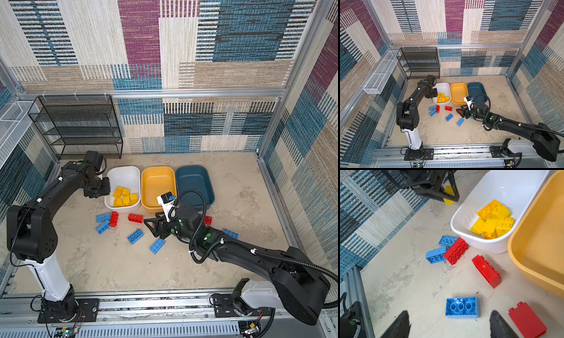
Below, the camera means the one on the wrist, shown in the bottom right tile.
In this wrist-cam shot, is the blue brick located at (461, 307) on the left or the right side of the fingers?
Right.

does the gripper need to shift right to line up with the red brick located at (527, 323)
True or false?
True.

